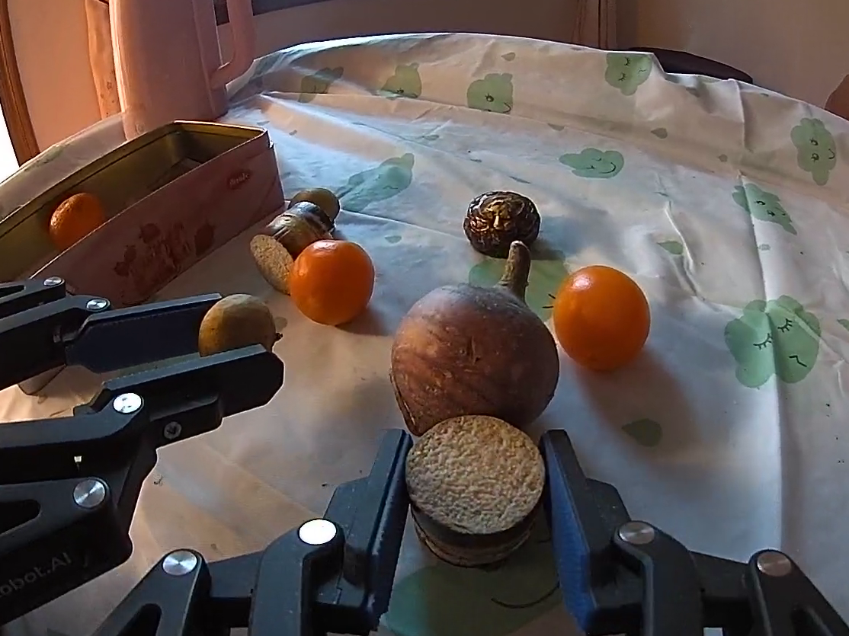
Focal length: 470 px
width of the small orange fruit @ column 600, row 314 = 3.6 cm.
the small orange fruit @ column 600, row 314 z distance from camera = 15.2 cm.
